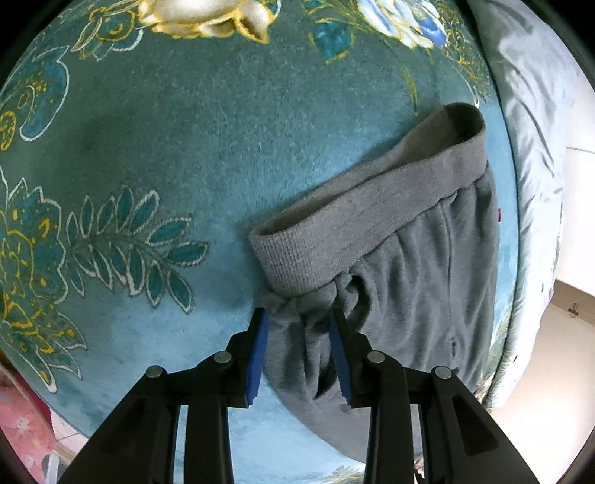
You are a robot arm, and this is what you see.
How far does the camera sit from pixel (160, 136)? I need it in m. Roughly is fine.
0.12 metres
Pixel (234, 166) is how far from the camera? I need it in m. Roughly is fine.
0.15 metres
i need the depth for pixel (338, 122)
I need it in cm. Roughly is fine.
16 centimetres
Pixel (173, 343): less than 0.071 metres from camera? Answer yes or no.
no
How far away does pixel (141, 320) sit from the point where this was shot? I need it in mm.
145 millimetres
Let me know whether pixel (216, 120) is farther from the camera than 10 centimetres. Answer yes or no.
yes
